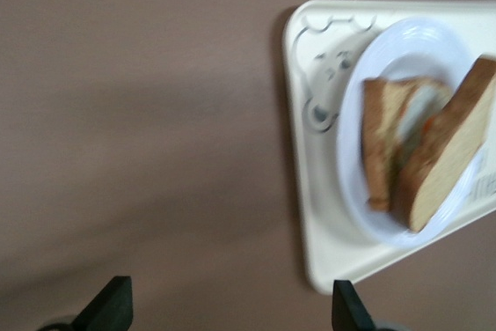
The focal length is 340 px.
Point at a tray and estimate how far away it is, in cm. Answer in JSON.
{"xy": [328, 32], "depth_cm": 30.5}
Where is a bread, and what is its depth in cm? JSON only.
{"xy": [432, 172], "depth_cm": 28.8}
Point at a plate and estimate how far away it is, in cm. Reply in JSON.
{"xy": [419, 45], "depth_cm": 35.1}
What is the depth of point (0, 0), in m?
0.19
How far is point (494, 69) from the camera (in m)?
0.30
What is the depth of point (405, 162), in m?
0.31
